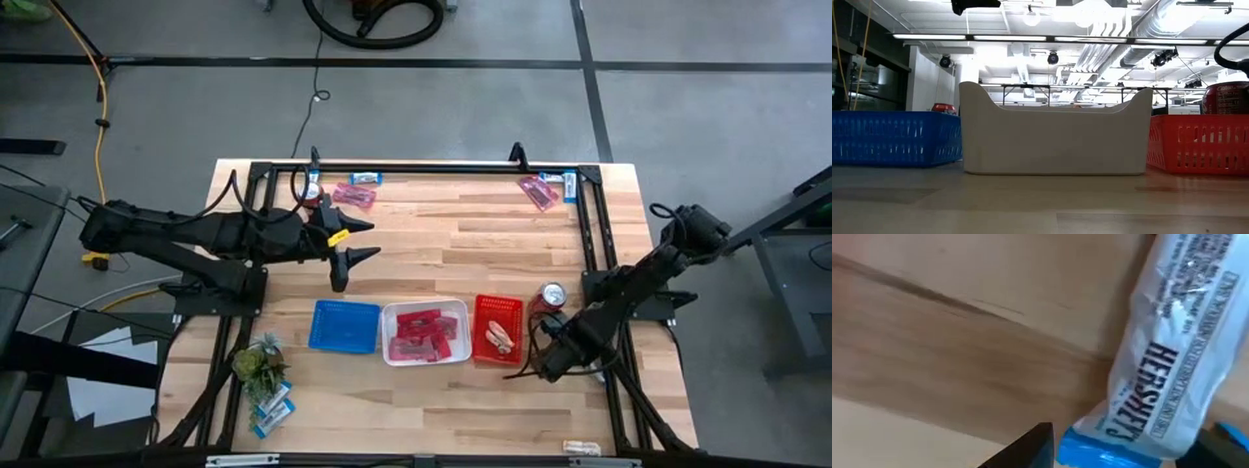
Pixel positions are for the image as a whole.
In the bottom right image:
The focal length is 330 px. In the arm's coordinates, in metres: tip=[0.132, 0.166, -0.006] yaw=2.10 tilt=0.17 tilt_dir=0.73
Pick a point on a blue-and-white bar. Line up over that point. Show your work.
Blue-and-white bar: at (1189, 328)
Going straight down, the gripper lands at: (1120, 435)
Error right in the picture: about 0.012 m
Error up in the picture: about 0.043 m
Picture right, in the arm's axes = (cos(yaw), sin(yaw)) = (cos(2.10), sin(2.10)) = (-0.505, 0.863)
Picture up, in the arm's axes = (-sin(yaw), cos(yaw)) = (-0.863, -0.505)
Move = error right * picture right + error up * picture up = 0.012 * (-0.505, 0.863) + 0.043 * (-0.863, -0.505) = (-0.043, -0.011) m
Target = tip + move = (0.132, 0.166) + (-0.043, -0.011) = (0.089, 0.155) m
Distance to move = sqrt((-0.043)^2 + (-0.011)^2) = 0.044 m
Lined up before the move (within 0.02 m)? 0.044 >= 0.02, so no
